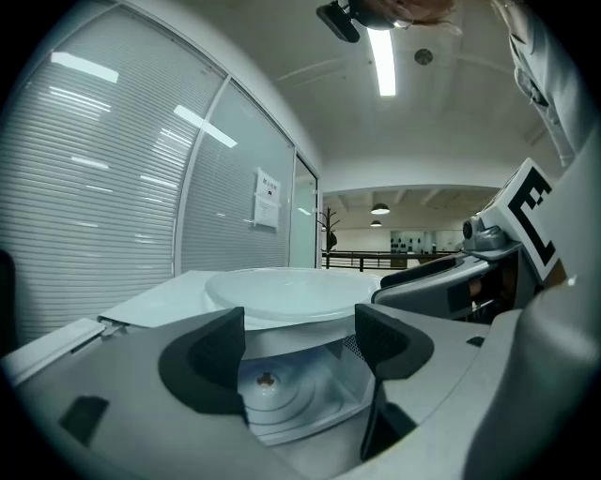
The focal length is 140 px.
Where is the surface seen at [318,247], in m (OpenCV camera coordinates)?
(0.281, 0.161, 2.278)

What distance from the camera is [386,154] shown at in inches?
77.80

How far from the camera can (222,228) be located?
0.80 metres

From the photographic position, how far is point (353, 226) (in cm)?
405.5

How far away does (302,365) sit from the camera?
10.20 inches

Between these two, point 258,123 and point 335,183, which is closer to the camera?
point 258,123

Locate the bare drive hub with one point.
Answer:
(268, 380)

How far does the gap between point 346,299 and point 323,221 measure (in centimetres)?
229.6

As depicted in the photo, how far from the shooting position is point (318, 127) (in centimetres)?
228.2

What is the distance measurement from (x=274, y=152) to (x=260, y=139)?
0.679ft

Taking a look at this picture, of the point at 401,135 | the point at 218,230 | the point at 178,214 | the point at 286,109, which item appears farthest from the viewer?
the point at 401,135

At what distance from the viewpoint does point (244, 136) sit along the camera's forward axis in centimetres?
91.5

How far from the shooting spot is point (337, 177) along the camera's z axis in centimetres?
230.1

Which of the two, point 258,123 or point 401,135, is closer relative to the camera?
point 258,123

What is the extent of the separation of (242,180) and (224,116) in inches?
19.20

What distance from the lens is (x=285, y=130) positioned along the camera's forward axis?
4.480 ft

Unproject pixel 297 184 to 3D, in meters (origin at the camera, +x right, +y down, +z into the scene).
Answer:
(-0.054, -0.689, 1.740)

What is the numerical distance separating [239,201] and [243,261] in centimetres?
42.1
